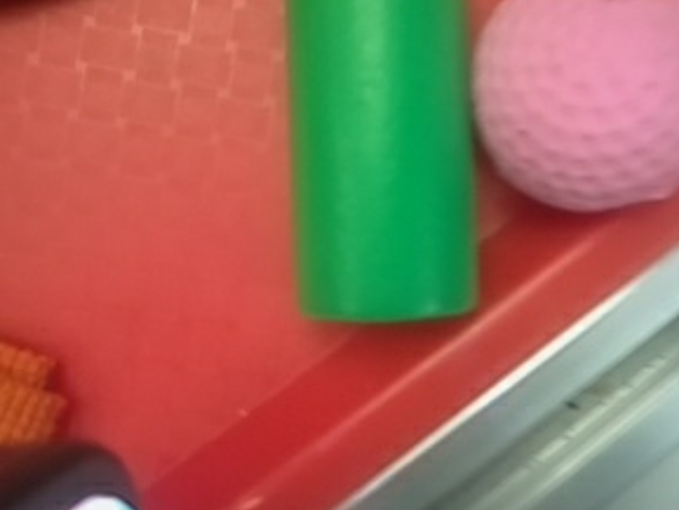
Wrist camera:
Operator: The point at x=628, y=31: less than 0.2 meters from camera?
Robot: yes
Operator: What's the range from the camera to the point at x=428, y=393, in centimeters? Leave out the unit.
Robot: 13.1
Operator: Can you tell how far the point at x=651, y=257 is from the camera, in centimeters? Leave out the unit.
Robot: 12.9
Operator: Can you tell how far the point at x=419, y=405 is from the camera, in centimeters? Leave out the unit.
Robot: 13.1
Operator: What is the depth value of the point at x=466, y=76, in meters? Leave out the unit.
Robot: 0.119
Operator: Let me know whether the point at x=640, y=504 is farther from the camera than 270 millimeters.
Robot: no
